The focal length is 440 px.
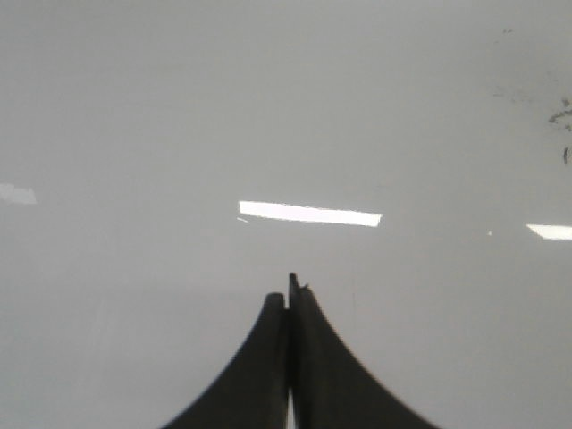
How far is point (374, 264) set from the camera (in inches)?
14.19

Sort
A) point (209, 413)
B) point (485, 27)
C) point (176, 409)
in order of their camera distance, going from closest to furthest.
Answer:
point (209, 413) → point (176, 409) → point (485, 27)

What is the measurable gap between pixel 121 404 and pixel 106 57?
282mm

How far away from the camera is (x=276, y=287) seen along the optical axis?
1.170 feet

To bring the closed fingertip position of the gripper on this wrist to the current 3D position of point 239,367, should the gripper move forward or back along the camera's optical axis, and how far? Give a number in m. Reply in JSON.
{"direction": "back", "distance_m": 0.039}

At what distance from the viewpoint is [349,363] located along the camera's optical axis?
0.08 m

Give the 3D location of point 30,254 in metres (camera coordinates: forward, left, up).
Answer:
(0.355, 0.202, -0.040)

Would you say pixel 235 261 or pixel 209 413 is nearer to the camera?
pixel 209 413

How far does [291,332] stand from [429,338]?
11.80 inches

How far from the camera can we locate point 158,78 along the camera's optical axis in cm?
37.4

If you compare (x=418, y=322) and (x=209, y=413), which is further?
(x=418, y=322)

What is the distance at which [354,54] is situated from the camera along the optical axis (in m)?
0.38

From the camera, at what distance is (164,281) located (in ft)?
1.16

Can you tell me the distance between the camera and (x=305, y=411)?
0.239 feet

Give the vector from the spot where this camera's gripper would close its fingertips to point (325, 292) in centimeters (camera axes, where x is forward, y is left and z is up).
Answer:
(24.1, -3.1, -4.0)

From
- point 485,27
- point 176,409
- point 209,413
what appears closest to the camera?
point 209,413

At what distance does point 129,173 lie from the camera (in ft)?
1.19

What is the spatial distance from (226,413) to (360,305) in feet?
1.00

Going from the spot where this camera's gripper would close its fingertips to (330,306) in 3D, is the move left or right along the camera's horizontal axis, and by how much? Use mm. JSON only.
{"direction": "right", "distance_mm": 35}

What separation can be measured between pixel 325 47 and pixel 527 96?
0.18 metres

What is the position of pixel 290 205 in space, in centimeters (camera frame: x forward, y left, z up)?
(36.3, -0.6, -0.1)

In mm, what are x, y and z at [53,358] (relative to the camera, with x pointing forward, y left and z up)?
(348, 181, -121)

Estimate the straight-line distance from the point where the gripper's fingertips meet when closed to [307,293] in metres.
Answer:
0.01

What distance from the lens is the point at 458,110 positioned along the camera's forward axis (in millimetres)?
376

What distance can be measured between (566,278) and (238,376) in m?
0.38

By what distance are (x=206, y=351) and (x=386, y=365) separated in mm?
144
